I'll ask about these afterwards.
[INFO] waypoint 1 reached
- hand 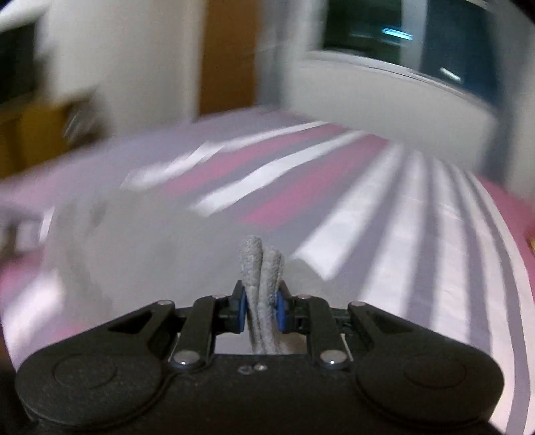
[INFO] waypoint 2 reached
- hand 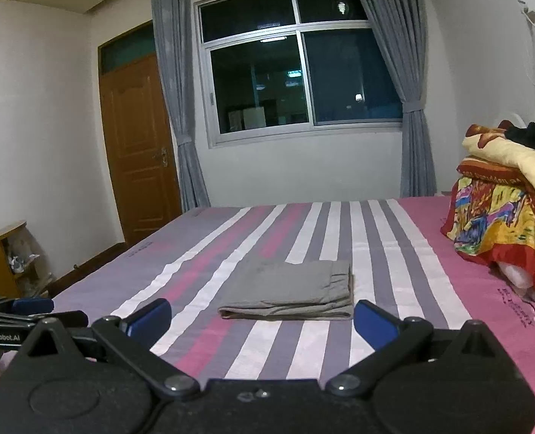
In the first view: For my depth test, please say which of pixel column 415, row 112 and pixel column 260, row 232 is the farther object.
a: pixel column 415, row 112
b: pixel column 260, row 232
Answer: a: pixel column 415, row 112
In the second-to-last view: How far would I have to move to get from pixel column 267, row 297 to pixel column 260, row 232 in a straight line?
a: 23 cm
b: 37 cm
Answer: a: 23 cm
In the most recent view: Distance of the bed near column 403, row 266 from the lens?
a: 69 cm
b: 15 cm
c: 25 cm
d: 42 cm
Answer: a: 69 cm
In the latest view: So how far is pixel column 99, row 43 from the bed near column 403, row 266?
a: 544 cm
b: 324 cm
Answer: b: 324 cm
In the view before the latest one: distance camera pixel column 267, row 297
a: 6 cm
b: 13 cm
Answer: b: 13 cm
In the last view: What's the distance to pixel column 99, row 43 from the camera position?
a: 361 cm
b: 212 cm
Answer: b: 212 cm
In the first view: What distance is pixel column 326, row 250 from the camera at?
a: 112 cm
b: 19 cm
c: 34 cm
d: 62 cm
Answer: c: 34 cm
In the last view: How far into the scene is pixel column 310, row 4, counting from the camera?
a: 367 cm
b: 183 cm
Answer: b: 183 cm
